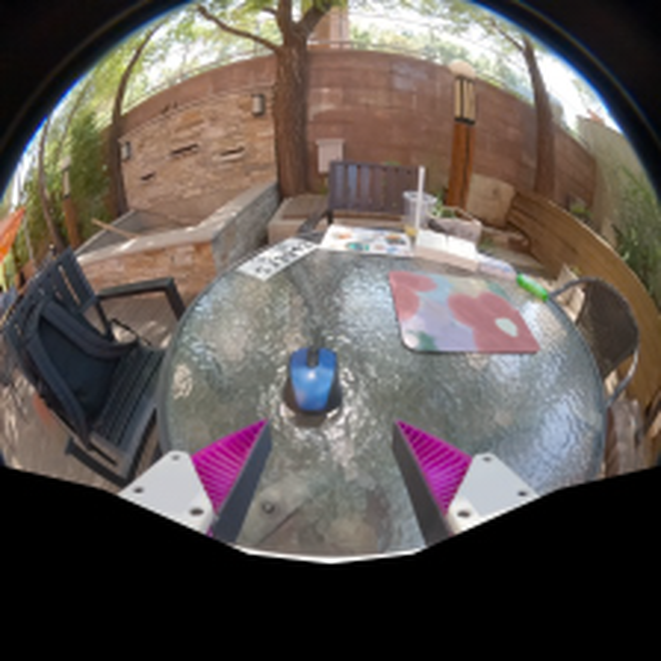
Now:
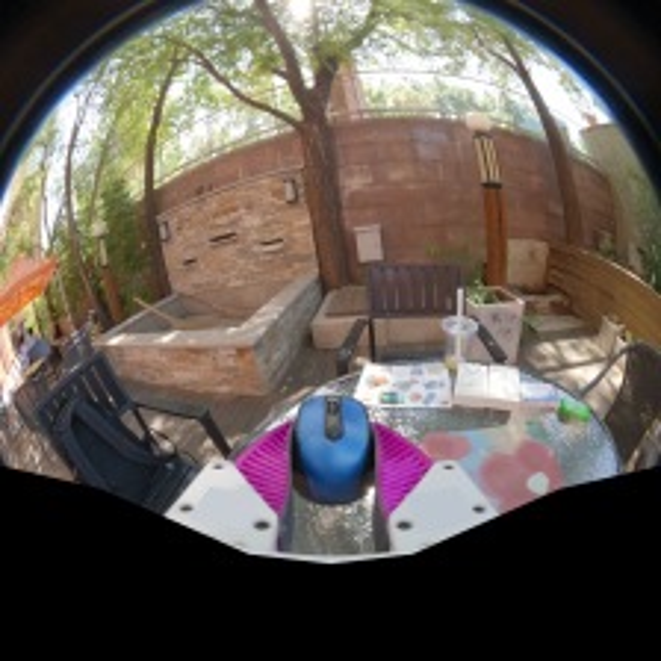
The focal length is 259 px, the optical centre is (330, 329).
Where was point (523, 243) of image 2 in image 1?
[488, 180]
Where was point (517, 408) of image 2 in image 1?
[476, 270]
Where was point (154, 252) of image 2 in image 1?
[114, 172]
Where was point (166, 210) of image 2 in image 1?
[130, 131]
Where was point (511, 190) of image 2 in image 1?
[485, 133]
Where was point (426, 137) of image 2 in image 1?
[405, 72]
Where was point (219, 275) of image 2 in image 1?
[177, 187]
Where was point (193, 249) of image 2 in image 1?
[152, 164]
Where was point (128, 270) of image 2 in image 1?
[88, 194]
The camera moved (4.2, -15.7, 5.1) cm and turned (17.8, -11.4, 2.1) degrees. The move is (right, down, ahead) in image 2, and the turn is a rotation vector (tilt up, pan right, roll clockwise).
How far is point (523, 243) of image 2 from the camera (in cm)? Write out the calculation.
Same point in image 1: (488, 180)
Lens distortion: too large to triangulate
Depth: about 252.2 cm
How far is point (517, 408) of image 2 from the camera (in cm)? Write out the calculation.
Same point in image 1: (476, 270)
Lens distortion: too large to triangulate
Depth: about 39.6 cm
